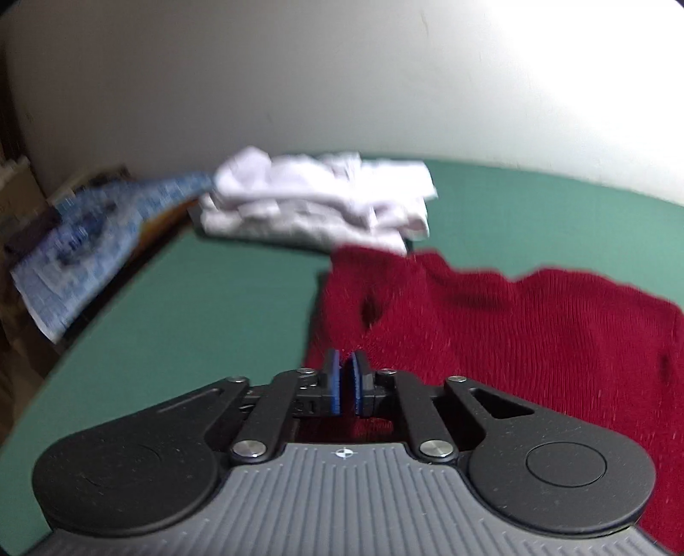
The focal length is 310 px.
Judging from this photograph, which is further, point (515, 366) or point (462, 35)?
point (462, 35)

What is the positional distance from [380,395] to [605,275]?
0.287m

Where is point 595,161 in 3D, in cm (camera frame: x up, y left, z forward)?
(18.8, -40.3, 36.4)

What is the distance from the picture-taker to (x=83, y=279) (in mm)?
381

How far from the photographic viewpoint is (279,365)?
221 millimetres

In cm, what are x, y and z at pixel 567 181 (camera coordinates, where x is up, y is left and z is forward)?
(15.3, -34.9, 39.0)

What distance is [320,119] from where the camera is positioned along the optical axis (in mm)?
521

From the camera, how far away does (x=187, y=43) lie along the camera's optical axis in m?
0.481

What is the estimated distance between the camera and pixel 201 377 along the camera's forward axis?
0.218 metres

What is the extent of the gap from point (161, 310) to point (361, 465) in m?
0.296

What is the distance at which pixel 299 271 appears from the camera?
30.1cm

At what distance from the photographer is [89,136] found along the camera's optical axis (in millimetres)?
781

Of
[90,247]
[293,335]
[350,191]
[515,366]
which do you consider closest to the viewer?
[515,366]

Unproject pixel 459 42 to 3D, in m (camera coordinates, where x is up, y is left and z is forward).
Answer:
(0.349, -0.170, 0.350)

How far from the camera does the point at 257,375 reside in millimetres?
216

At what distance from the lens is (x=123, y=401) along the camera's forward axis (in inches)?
7.99

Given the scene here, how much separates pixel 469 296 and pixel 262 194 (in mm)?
235

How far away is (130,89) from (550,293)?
3.227 feet

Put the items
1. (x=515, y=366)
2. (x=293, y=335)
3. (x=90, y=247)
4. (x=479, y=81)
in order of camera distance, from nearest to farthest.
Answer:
(x=515, y=366)
(x=293, y=335)
(x=479, y=81)
(x=90, y=247)

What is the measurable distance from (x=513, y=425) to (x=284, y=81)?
23.75 inches

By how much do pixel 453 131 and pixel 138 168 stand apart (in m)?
0.880

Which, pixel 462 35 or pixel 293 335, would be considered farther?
pixel 462 35

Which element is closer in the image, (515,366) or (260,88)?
(515,366)
